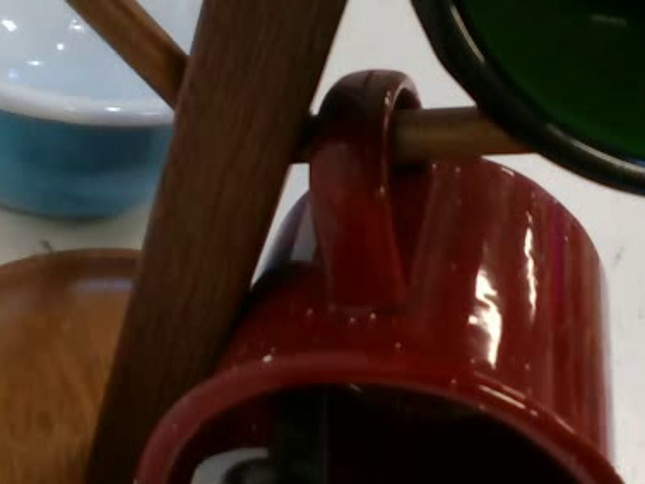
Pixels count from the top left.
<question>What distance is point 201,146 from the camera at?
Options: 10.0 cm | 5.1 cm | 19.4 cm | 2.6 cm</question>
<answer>19.4 cm</answer>
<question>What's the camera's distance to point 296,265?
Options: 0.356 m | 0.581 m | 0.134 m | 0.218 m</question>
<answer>0.218 m</answer>
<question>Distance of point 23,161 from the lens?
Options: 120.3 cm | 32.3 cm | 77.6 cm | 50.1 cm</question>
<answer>32.3 cm</answer>
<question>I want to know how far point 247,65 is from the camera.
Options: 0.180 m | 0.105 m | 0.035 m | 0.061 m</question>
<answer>0.180 m</answer>
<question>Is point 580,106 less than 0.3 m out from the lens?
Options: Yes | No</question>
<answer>Yes</answer>
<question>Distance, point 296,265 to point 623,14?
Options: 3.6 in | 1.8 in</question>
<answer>3.6 in</answer>
